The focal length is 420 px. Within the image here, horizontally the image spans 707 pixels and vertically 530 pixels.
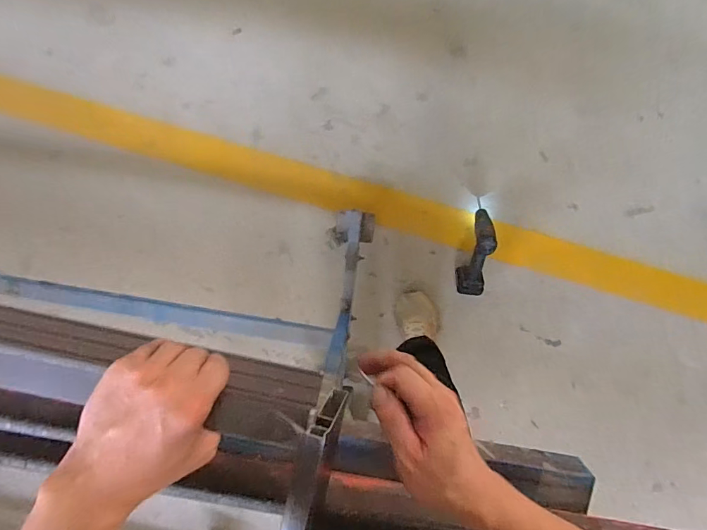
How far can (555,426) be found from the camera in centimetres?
130.6

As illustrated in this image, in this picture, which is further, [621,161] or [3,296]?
[621,161]

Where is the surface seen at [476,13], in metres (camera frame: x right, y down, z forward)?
(0.350, -0.716, 1.197)

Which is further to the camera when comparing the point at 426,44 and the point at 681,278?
the point at 681,278

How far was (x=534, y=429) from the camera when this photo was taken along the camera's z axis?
1.31m

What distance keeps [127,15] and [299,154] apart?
2.004 ft

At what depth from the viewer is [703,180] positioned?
3.888 ft

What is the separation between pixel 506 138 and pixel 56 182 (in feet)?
4.53

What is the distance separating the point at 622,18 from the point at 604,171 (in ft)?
1.39

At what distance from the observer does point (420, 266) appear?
123.7 centimetres

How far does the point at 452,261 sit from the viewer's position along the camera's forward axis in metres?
1.24

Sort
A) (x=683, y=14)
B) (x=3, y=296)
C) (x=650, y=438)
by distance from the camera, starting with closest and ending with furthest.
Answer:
(x=3, y=296) < (x=683, y=14) < (x=650, y=438)

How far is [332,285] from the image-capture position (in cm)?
124.9

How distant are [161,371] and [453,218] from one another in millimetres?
1044

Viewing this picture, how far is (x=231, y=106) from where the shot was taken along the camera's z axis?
121.7cm

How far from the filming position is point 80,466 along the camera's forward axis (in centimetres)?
29.1

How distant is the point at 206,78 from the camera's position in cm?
121.8

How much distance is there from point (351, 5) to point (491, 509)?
4.120 ft

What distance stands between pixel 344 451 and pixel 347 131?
0.96 m

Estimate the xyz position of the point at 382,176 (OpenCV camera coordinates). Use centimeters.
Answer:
(8.7, -26.6, 126.4)

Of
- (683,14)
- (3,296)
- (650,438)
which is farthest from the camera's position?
(650,438)

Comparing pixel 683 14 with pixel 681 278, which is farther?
pixel 681 278

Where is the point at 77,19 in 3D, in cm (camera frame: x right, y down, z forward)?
(-77.2, -68.6, 117.5)
